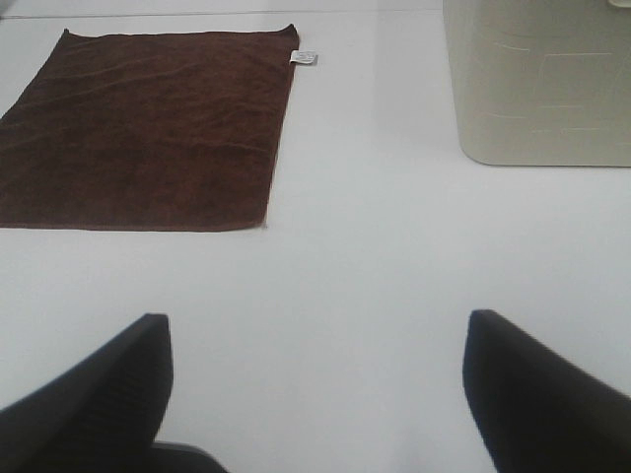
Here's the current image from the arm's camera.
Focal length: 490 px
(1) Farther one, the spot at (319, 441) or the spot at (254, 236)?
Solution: Between the spot at (319, 441) and the spot at (254, 236), the more distant from the lens is the spot at (254, 236).
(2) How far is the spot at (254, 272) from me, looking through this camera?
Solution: The spot at (254, 272) lies at roughly 408mm from the camera.
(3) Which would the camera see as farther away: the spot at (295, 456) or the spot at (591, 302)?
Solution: Out of the spot at (295, 456) and the spot at (591, 302), the one further from the camera is the spot at (591, 302).
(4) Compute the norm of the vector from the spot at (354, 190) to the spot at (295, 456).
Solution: The actual distance between the spot at (354, 190) and the spot at (295, 456) is close to 231mm.
